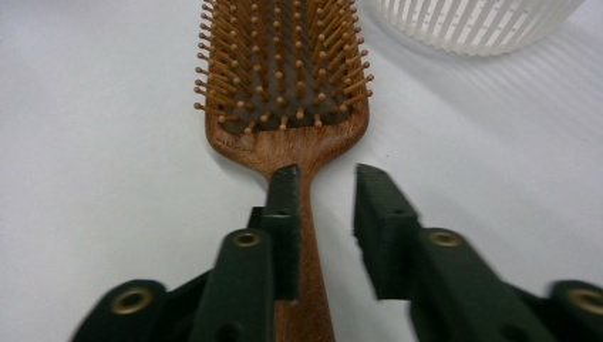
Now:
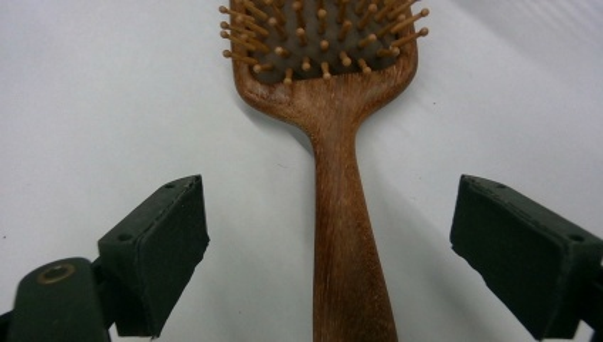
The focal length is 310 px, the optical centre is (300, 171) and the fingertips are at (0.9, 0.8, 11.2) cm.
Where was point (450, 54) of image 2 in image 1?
[401, 113]
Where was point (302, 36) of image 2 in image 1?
[262, 93]
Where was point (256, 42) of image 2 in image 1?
[226, 97]
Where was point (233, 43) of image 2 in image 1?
[207, 98]
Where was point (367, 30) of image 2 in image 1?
[322, 90]
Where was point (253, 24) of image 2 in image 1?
[223, 83]
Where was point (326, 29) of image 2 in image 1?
[286, 88]
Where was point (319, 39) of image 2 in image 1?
[278, 96]
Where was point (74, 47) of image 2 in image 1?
[68, 97]
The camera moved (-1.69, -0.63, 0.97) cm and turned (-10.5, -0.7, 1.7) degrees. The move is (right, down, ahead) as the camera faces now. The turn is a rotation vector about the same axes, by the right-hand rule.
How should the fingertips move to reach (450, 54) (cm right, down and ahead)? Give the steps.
Same point in image 1: (401, 113)
Lens distortion: small
Corrected for the turn = (401, 113) rotated by (10.5, 0.7, -1.7) degrees = (408, 48)
Disparity in x = 408 − 450 = -42 px
Pixels from centre = 408 − 300 = 108 px
Depth = (focal length × move right − pixels from centre × move ahead) / disparity = (310 × (-1.69) − 108 × 0.97) / (-42) = (-523.9 − 104.76) / (-42) = -628.66 / (-42) = 15.0 cm
Right of the camera = (x − centre x) × depth / focal length = (450 − 300) × 15.0 / 310 = 7.3 cm
Down from the camera = (y − centre y) × depth / focal length = (54 − 171) × 15.0 / 310 = -5.7 cm
Offset = (right, down, depth) − fingertips = (7.3, -5.7, 15.0) − (0.9, 0.8, 11.2) = (6.4, -6.5, 3.8) cm
Would closing now pinch that exact spot? no
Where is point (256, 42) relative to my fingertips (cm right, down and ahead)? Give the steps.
Same point in image 1: (226, 97)
Lens distortion: small
Corrected for the turn = (226, 97) rotated by (10.5, 0.7, -1.7) degrees = (222, 36)
Disparity in x = 222 − 256 = -34 px
Pixels from centre = 222 − 300 = -78 px
Depth = (focal length × move right − pixels from centre × move ahead) / disparity = (310 × (-1.69) − (-78) × 0.97) / (-34) = (-523.9 − (-75.66)) / (-34) = -448.24 / (-34) = 13.2 cm
Right of the camera = (x − centre x) × depth / focal length = (256 − 300) × 13.2 / 310 = -1.9 cm
Down from the camera = (y − centre y) × depth / focal length = (42 − 171) × 13.2 / 310 = -5.5 cm
Offset = (right, down, depth) − fingertips = (-1.9, -5.5, 13.2) − (0.9, 0.8, 11.2) = (-2.8, -6.3, 2.0) cm
Would closing now pinch that exact spot? no
